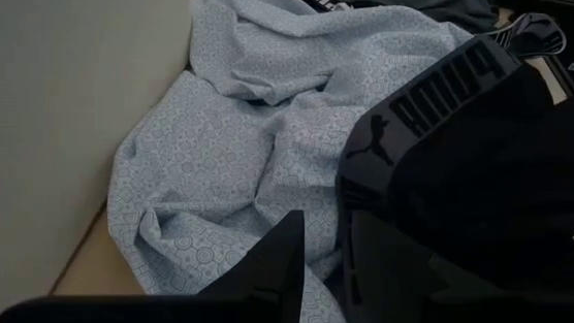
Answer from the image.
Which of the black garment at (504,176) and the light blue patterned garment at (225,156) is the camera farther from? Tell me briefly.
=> The light blue patterned garment.
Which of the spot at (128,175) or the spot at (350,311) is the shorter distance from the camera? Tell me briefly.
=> Should be the spot at (350,311).
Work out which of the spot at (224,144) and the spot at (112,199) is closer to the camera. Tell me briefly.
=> The spot at (112,199) is nearer the lens.
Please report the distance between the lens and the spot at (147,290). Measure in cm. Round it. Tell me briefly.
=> Approximately 16 cm.
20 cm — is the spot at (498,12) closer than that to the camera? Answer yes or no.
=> No.
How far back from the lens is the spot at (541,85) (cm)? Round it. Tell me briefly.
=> Estimated at 19 cm.
